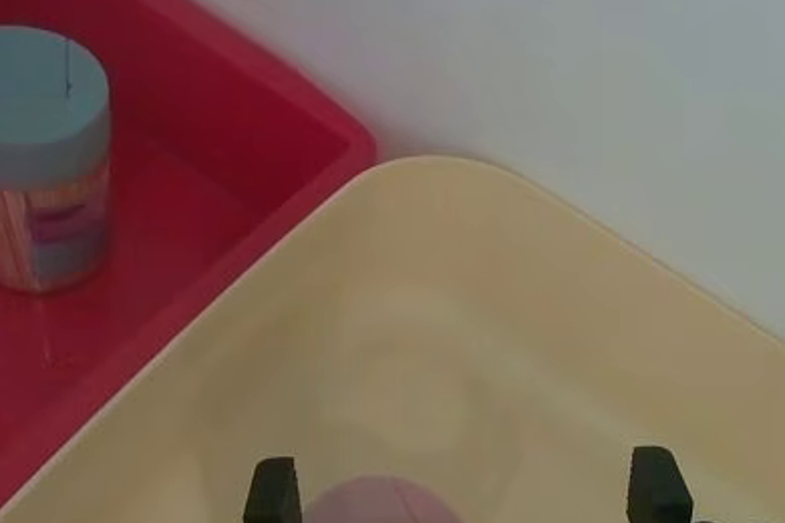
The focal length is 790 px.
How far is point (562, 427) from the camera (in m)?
0.31
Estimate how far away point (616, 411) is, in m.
0.31
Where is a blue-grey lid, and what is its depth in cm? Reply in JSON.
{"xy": [17, 155], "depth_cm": 22.0}
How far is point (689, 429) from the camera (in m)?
0.30
